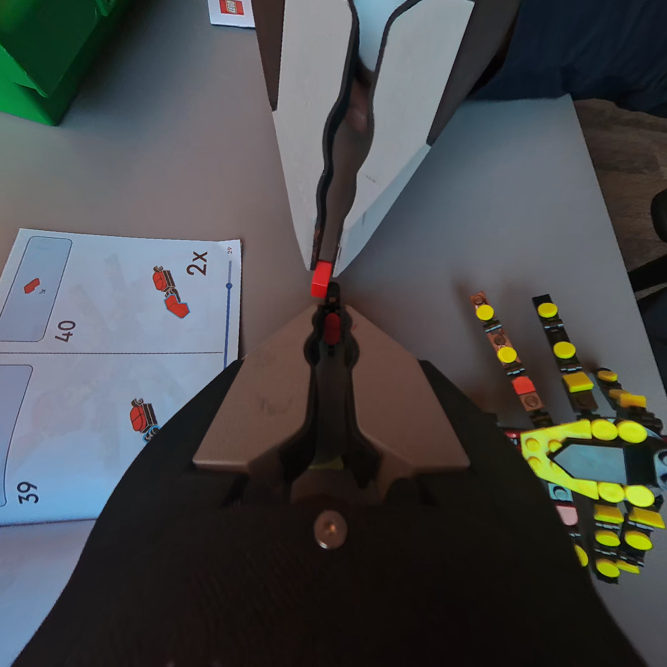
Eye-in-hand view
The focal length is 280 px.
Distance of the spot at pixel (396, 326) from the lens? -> ~16.1 centimetres
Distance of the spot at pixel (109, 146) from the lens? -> ~15.7 centimetres
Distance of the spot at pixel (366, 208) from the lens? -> ~11.6 centimetres
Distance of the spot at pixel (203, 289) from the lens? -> ~14.6 centimetres
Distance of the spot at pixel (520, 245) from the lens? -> ~19.1 centimetres
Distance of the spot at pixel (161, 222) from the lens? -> ~15.2 centimetres
